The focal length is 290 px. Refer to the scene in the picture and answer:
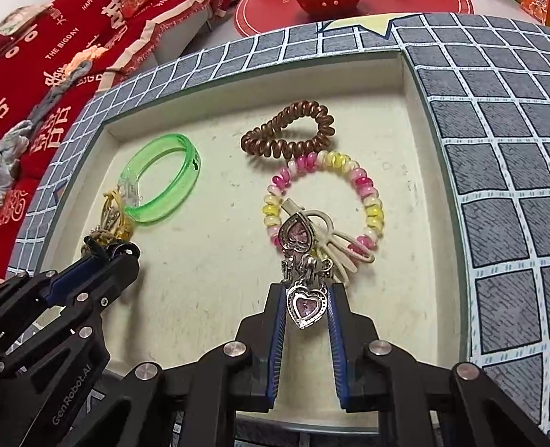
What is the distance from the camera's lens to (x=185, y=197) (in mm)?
197

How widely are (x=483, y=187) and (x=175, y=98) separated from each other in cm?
23.9

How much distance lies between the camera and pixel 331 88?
192 millimetres

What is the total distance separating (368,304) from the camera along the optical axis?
127 millimetres

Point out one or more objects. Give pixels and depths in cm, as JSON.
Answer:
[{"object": "heart-shaped rhinestone hair clip", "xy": [305, 305], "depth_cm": 12.7}]

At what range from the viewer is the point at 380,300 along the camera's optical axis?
0.126 meters

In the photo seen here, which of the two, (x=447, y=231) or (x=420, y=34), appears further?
(x=420, y=34)

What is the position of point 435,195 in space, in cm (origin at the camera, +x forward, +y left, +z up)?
(12.7, -7.8, 1.4)

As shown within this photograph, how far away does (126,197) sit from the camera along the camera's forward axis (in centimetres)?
19.9

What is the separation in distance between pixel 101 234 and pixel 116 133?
135 mm

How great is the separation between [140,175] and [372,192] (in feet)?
0.620

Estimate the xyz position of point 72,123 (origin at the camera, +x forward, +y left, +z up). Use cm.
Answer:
(79.6, 72.1, 34.3)

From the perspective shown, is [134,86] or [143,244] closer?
[143,244]

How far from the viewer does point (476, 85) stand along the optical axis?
0.548 feet

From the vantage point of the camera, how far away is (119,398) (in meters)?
0.056

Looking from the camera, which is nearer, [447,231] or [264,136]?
[447,231]

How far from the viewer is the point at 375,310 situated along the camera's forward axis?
125 mm

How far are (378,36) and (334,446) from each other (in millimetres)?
326
